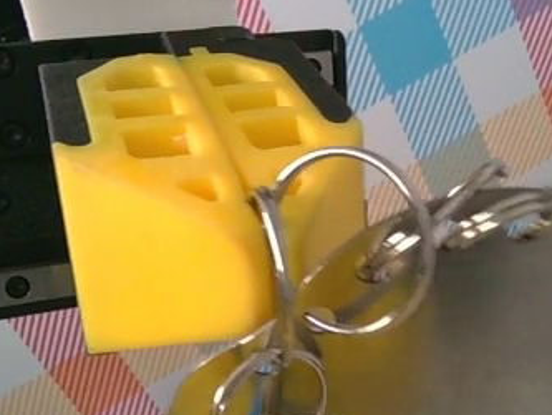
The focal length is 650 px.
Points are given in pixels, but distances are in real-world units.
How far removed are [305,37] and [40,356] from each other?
70.1 cm

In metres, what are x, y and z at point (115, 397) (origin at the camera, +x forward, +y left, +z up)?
(0.800, 0.204, -0.240)

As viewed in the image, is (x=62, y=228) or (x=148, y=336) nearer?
(x=148, y=336)

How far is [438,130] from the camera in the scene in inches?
31.71

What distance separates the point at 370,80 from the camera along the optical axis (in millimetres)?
774

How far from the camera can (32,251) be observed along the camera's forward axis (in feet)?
0.51

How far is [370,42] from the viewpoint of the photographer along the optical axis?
30.38 inches

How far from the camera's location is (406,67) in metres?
0.78

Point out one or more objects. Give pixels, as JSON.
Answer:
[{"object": "keyring", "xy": [426, 259]}]

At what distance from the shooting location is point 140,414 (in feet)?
2.67

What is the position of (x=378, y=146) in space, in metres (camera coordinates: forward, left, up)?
(0.795, -0.123, 0.071)

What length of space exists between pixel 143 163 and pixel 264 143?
0.02 m

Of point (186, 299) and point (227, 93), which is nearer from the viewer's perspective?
point (186, 299)

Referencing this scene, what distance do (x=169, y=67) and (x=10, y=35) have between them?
4.09 inches

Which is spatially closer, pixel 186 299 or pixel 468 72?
pixel 186 299

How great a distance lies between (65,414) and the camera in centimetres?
79.1

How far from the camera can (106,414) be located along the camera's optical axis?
0.80 m

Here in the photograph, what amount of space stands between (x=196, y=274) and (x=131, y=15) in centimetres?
8.9
